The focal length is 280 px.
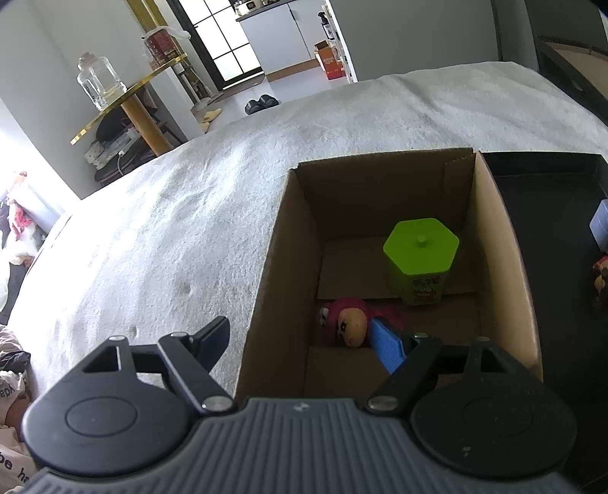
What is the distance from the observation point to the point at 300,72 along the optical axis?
85.72 inches

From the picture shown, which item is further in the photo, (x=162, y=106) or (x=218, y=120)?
(x=218, y=120)

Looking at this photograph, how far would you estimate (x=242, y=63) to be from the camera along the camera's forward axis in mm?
2506

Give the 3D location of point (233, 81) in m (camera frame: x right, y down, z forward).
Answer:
(-0.743, -1.918, 2.682)

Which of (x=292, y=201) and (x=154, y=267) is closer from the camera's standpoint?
(x=292, y=201)

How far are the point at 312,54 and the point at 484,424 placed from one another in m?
2.703

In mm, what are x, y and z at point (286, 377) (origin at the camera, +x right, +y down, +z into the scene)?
(-9, 82, 173)

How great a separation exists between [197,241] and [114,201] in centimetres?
49.3

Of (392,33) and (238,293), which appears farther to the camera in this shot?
(392,33)

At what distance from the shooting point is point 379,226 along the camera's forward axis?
0.802 feet

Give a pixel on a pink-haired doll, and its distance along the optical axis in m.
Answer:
(352, 327), 0.189 m

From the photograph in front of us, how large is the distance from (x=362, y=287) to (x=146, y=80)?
0.860 m

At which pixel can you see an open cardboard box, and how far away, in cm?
(266,266), 16.8 cm

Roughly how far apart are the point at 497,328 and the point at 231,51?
10.658ft

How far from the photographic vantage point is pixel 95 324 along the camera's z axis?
1.179 feet

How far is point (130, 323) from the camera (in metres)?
0.329

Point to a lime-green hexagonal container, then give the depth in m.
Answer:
[420,247], 0.181 m

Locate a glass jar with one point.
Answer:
[99,80]

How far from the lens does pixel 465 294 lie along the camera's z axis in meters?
0.196

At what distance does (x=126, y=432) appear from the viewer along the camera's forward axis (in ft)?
0.141

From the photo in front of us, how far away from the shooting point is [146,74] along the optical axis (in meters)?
1.217
